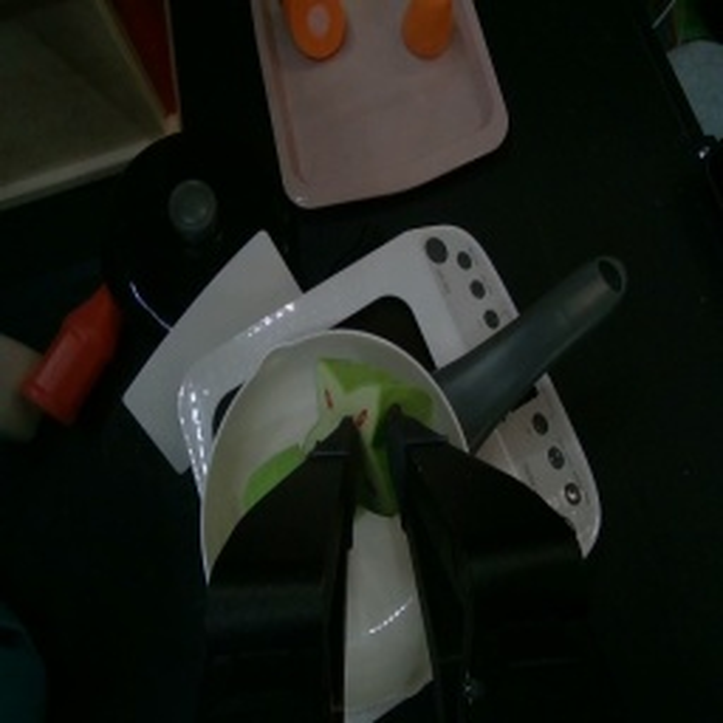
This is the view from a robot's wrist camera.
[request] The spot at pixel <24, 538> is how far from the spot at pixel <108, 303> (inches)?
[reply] roughly 4.4 in
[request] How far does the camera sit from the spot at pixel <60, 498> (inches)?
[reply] roughly 10.0 in
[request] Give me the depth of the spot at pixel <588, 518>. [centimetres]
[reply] roughly 23.2 cm
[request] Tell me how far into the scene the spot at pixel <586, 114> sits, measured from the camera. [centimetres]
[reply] roughly 28.9 cm
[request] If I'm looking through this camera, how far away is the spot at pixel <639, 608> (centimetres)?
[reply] roughly 23.0 cm
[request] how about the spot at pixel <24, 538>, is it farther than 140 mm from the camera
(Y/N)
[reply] Y
